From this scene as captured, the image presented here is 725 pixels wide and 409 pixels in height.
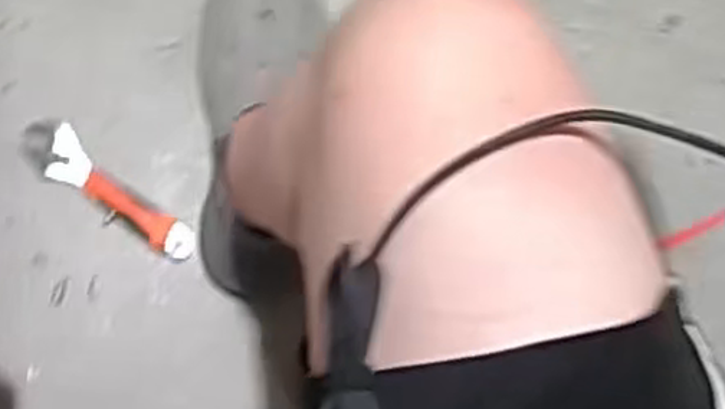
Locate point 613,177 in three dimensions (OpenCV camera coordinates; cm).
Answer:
(11.0, -1.2, 46.7)

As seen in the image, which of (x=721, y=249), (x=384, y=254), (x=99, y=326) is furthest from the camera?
(x=721, y=249)

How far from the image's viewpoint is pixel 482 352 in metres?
0.447

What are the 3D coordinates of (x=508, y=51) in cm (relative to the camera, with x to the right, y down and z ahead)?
(6.3, -6.7, 45.8)

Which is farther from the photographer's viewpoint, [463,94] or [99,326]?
[99,326]

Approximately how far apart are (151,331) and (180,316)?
0.030 meters

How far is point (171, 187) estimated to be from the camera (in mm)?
983

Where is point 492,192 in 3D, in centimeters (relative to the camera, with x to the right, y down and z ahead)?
(5.4, -0.5, 44.3)

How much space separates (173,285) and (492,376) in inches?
20.68

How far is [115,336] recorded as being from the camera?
917mm

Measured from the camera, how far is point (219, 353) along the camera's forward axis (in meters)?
0.920

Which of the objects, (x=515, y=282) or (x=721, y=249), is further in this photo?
(x=721, y=249)

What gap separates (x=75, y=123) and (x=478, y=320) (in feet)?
2.025

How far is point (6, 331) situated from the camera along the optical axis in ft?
2.952

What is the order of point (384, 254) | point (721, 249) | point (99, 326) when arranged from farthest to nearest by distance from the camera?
point (721, 249) → point (99, 326) → point (384, 254)

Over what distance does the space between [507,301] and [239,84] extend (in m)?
0.494

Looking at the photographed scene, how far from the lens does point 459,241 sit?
0.444m

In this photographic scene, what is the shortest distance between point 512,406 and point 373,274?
83 millimetres

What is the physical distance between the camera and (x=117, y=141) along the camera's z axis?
3.186 feet

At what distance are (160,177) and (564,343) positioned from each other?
0.609 metres

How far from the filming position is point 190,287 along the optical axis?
0.925m

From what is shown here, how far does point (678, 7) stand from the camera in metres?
1.063
